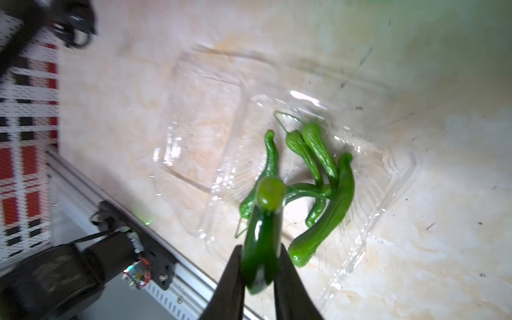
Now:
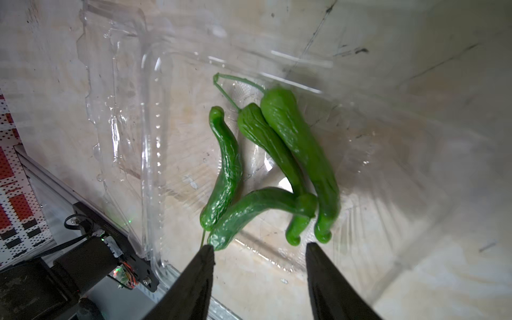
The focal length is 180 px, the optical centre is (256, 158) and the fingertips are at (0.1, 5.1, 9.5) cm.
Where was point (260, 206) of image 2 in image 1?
[294, 195]
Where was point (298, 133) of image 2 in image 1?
[324, 149]
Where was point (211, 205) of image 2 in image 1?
[251, 199]
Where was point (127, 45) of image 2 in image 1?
[203, 83]
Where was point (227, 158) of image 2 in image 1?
[271, 164]
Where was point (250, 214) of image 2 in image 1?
[288, 200]
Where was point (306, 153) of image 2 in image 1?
[327, 161]
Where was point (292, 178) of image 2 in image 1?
[317, 175]
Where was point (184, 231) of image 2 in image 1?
[216, 226]
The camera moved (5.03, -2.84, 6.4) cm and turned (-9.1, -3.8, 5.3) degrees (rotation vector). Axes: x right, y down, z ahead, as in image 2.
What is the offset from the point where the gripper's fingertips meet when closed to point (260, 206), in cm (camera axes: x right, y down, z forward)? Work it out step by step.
Match in image 1: (294, 195)
Lens distortion: small
With the camera's turn undone = (294, 195) rotated by (9.1, 3.8, -5.3) degrees = (308, 162)
Shift in x = 308 - 260 = 48 px
Pixels from centre = 308 - 256 = 52 px
Depth = (focal length * move right - pixels from centre * move ahead) / shift = (180 * 5.03 - 52 * 6.4) / 48 = (905.4 - 332.8) / 48 = 572.6 / 48 = 11.9 cm
Right of the camera: about 0.2 cm
Down from the camera: about 3.0 cm
From the fingertips = (right, down, depth) - fingertips = (0.2, 3.0, 11.9) - (0.1, 5.1, 9.5) = (0.1, -2.1, 2.4) cm
Would closing now pinch that exact spot? no
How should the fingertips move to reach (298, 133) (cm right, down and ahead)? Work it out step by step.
Match in image 1: (324, 149)
Lens distortion: small
With the camera's turn undone = (324, 149) rotated by (9.1, 3.8, -5.3) degrees = (337, 112)
Shift in x = 337 - 298 = 39 px
Pixels from centre = 337 - 256 = 81 px
Depth = (focal length * move right - pixels from centre * move ahead) / shift = (180 * 5.03 - 81 * 6.4) / 39 = (905.4 - 518.4) / 39 = 387 / 39 = 9.9 cm
Right of the camera: about 2.3 cm
Down from the camera: about -1.2 cm
From the fingertips = (right, down, depth) - fingertips = (2.3, -1.2, 9.9) - (0.1, 5.1, 9.5) = (2.2, -6.3, 0.4) cm
Would closing now pinch that exact spot? no
